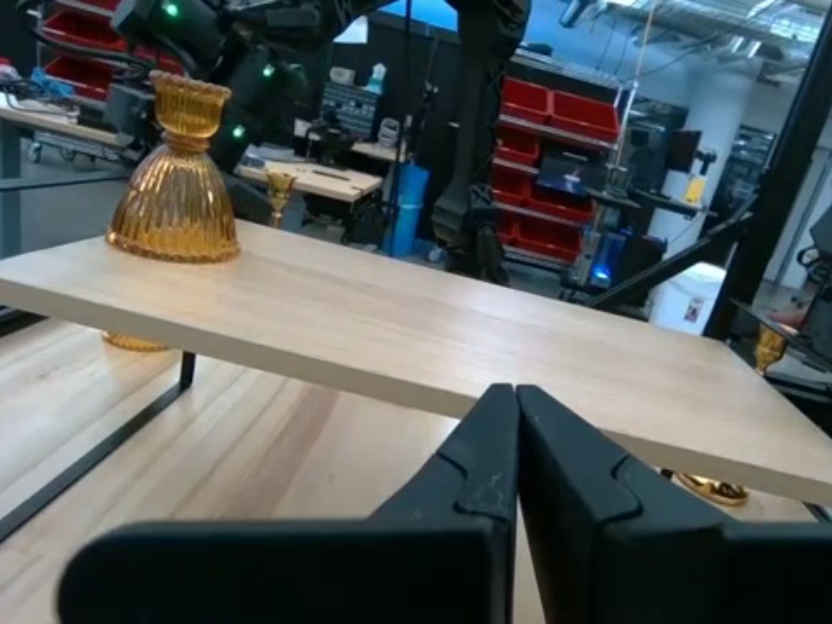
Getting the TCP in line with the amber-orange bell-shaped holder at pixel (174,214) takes 16.2 cm to the left and 0.7 cm up.
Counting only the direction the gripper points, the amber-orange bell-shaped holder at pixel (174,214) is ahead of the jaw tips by 19.3 cm.
